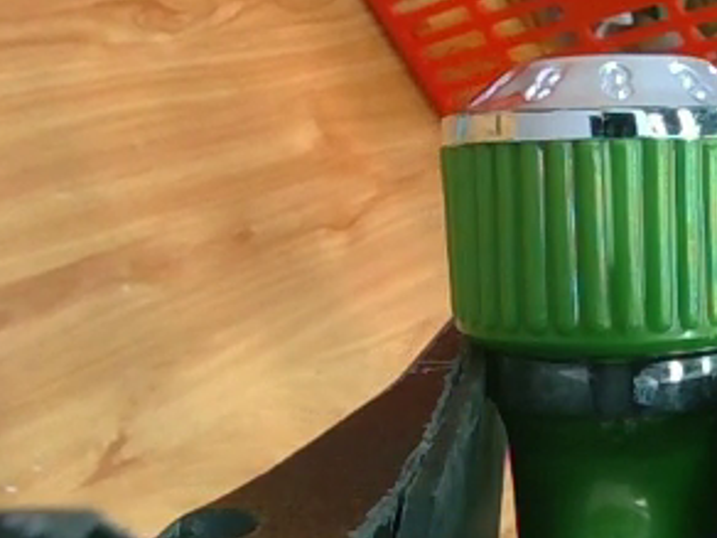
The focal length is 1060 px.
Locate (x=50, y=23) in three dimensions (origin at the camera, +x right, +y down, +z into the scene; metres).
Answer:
(-0.112, -0.093, 0.432)

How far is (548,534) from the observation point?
0.112 meters

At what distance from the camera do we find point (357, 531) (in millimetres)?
74

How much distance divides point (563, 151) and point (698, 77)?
17 mm

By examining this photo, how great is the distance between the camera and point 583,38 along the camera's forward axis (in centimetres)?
50.4

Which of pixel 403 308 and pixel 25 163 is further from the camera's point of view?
pixel 403 308

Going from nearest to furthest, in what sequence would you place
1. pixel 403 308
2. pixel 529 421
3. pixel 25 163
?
pixel 529 421, pixel 25 163, pixel 403 308

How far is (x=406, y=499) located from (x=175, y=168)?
0.389 meters

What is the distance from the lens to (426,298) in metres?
0.552

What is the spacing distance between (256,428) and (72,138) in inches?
5.25

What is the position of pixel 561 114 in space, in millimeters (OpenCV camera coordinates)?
(20, -15, 104)

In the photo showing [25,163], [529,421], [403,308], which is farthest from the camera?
[403,308]

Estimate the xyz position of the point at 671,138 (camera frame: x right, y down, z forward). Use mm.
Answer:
(31, -13, 102)

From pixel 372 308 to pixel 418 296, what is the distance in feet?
0.115

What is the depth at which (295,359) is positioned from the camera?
48.2 centimetres

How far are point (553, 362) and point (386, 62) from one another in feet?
1.566

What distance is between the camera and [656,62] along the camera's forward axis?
4.23 inches

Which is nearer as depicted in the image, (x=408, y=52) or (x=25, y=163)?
(x=25, y=163)

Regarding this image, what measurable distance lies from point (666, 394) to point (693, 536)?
0.62 inches

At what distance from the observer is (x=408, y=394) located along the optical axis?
0.352 feet

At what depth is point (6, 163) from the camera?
408 millimetres

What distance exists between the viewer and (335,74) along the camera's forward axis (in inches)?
21.35

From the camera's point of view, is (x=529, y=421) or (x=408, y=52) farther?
(x=408, y=52)
